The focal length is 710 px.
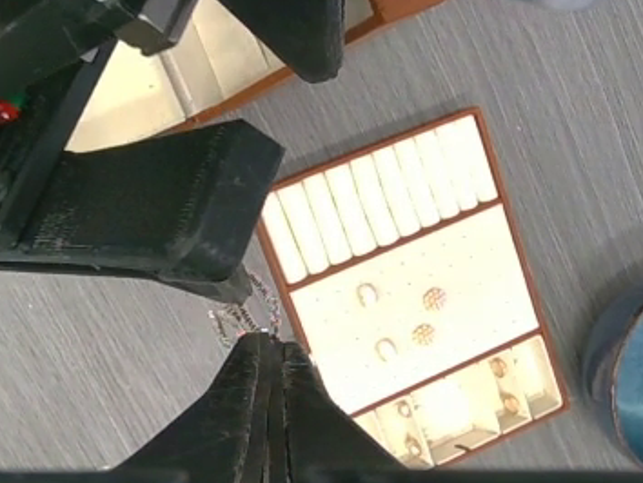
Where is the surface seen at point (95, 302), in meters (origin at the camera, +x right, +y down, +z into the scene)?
(-0.136, 0.037, 0.420)

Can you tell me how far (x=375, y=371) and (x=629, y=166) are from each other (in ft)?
0.759

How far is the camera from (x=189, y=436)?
8.9 centimetres

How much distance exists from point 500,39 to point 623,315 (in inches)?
7.61

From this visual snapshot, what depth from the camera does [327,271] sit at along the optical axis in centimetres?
43.3

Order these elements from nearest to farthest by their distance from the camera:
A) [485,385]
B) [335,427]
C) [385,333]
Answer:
[335,427]
[385,333]
[485,385]

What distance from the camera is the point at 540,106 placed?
0.483 metres

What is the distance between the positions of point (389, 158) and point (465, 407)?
0.588ft

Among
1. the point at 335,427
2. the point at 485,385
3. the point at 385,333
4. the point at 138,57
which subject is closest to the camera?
the point at 335,427

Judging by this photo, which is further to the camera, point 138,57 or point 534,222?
point 534,222

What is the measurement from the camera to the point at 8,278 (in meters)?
0.406

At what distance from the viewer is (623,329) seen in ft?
1.472

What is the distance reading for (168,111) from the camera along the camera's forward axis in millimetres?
417

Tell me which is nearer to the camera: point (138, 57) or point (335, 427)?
point (335, 427)

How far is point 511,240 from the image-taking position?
18.23 inches

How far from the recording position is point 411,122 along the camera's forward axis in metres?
0.461

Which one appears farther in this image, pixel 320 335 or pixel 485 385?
pixel 485 385

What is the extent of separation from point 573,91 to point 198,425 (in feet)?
1.489

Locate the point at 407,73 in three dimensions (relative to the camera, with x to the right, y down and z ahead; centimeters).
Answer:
(5.4, -10.6, 45.7)

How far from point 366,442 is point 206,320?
0.359 metres

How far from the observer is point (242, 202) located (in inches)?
3.92

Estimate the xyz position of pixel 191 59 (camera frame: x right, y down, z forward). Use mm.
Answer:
(-67, -93, 364)

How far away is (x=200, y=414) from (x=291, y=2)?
0.138m
